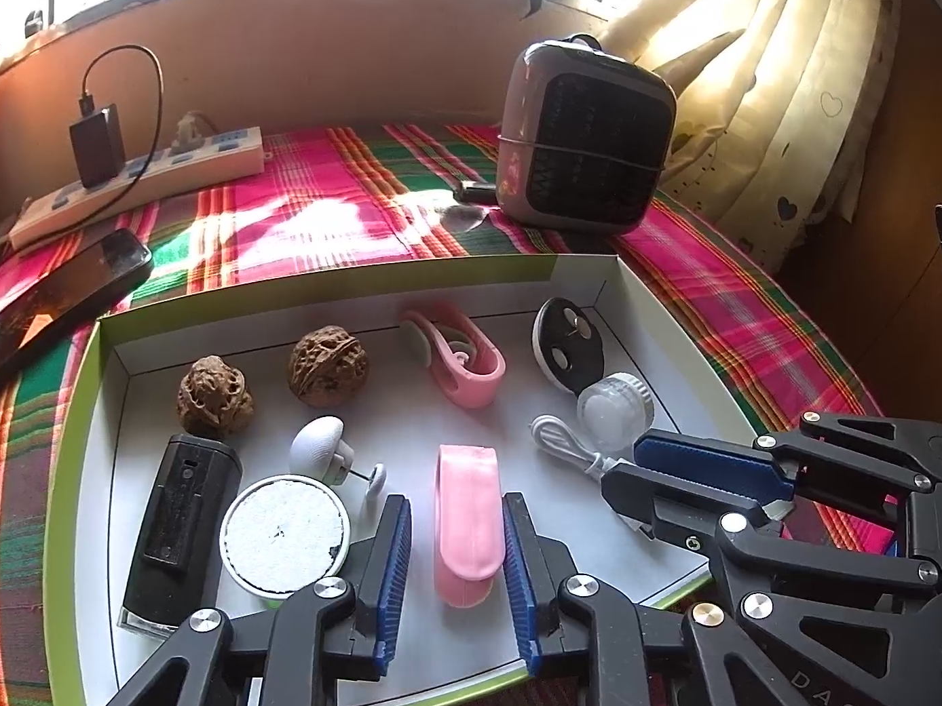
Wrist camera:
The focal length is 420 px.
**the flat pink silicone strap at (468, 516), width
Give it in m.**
Around 0.017 meters across.

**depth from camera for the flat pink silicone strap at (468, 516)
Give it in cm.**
Roughly 10.5 centimeters from the viewpoint.

